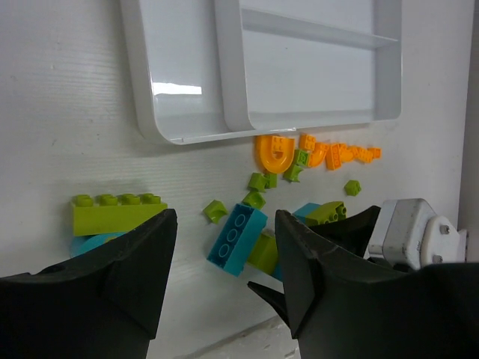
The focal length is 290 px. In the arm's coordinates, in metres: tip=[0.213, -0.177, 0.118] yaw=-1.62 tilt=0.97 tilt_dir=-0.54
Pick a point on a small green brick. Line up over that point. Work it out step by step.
Small green brick: pixel (253, 200)
Spot straight below the gripper: (155, 195)
Gap right in the picture ~ 0.100 m
Gap up in the picture ~ -0.012 m
Picture right, in the arm's axes = (cos(yaw), sin(yaw)) = (cos(-1.62), sin(-1.62)) = (-0.049, -0.999)
Picture up, in the arm's axes = (-sin(yaw), cos(yaw)) = (0.999, -0.049)
Move = gap right * picture right + gap up * picture up = 0.100 * (-0.049, -0.999) + (-0.012) * (0.999, -0.049) = (-0.017, -0.099) m
Goal = tip + move = (0.213, -0.177) + (-0.017, -0.099) = (0.196, -0.276) m
Distance to move = sqrt((-0.017)**2 + (-0.099)**2) = 0.100 m
Lined up to begin with (within 0.02 m)? 0.100 >= 0.02, so no
